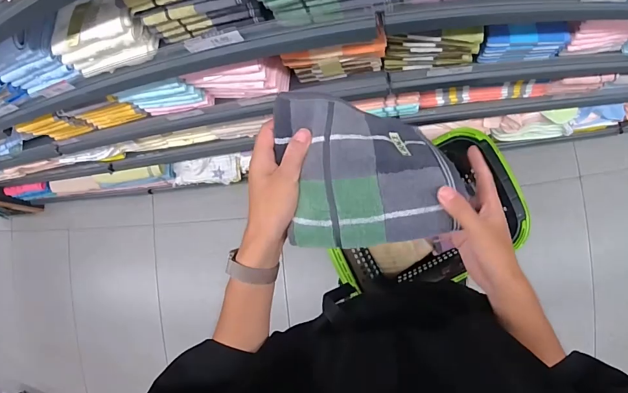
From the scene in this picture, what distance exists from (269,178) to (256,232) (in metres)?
0.06

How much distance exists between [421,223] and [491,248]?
7.5 cm

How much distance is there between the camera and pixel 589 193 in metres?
1.30

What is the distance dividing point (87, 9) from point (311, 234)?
21.52 inches

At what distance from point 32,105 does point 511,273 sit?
965 mm

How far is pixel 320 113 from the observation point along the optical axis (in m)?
0.41

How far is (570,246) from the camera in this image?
1.31 m

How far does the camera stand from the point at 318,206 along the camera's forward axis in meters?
0.40

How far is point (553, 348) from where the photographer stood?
0.35 meters

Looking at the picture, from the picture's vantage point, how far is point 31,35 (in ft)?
1.83

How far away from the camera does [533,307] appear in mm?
354

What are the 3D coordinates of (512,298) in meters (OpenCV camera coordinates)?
(0.194, 0.106, 0.353)

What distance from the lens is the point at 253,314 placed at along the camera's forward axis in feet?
1.39

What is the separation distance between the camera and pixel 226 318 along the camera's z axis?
41.9cm

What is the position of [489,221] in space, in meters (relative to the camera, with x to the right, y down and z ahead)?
(0.171, 0.027, 0.363)

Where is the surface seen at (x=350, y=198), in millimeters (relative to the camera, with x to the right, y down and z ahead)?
(36, 2, 390)
